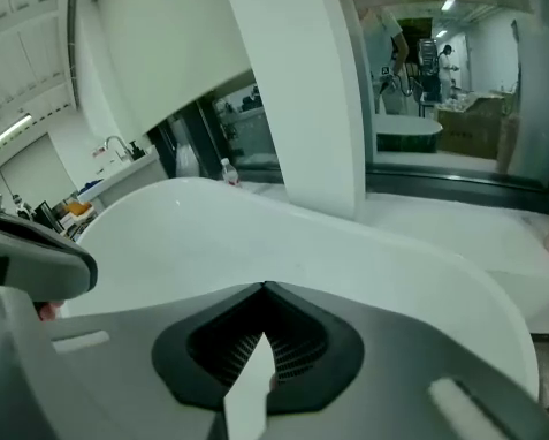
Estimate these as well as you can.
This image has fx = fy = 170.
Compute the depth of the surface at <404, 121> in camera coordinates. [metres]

I'd say 0.572 m.

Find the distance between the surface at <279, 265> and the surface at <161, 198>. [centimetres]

About 60.8 cm, straight-line.

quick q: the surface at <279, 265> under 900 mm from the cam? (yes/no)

yes

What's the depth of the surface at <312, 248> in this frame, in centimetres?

About 50.0 cm.

